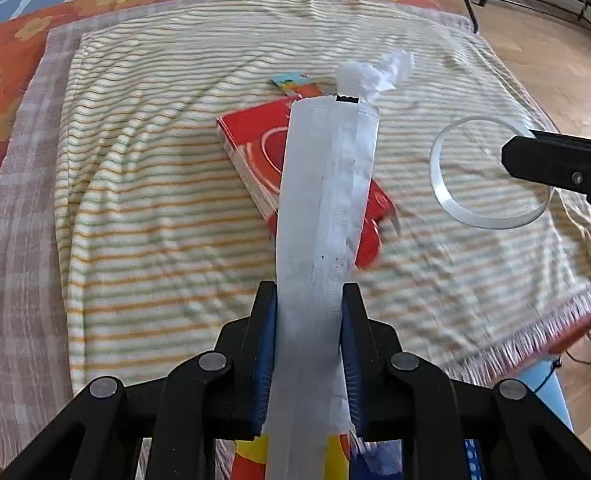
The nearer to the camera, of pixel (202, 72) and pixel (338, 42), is pixel (202, 72).
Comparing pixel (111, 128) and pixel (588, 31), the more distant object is pixel (588, 31).
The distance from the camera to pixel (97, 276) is 21 centimeters.
